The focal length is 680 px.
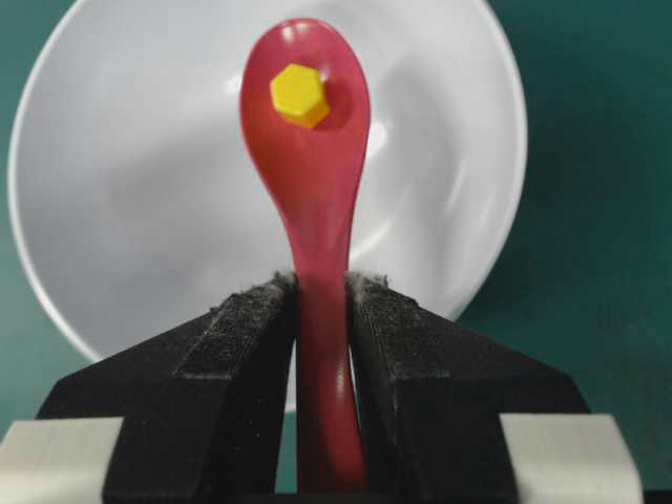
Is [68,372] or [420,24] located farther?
[68,372]

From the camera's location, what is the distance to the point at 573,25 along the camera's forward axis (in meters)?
0.255

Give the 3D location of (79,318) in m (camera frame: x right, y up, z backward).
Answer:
(-0.075, -0.017, -0.202)

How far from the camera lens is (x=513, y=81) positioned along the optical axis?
19.5 cm

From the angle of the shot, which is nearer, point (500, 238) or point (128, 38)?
point (500, 238)

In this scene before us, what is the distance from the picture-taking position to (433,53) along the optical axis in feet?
0.749

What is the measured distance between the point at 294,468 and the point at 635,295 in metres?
0.137

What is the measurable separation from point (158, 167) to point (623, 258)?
6.74 inches

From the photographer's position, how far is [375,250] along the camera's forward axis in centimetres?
24.2

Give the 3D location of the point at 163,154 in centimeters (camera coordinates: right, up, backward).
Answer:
(-6.3, 4.0, -25.5)

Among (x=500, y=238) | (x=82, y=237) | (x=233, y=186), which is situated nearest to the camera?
(x=500, y=238)

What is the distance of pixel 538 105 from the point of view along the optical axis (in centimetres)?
25.3

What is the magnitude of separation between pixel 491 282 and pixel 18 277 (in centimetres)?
19.1

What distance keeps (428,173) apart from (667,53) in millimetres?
99

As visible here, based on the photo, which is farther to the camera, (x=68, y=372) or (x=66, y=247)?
(x=68, y=372)

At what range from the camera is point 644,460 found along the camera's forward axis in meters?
0.230

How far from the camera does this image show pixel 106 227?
0.230 m

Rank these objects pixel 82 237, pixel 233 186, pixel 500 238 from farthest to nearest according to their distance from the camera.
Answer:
pixel 233 186, pixel 82 237, pixel 500 238

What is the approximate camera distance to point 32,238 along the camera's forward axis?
0.206 m

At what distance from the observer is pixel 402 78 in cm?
24.3

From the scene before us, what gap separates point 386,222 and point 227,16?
0.312 feet

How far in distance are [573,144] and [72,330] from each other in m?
0.182

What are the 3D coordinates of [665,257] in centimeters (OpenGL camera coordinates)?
(11.7, 0.2, -23.8)
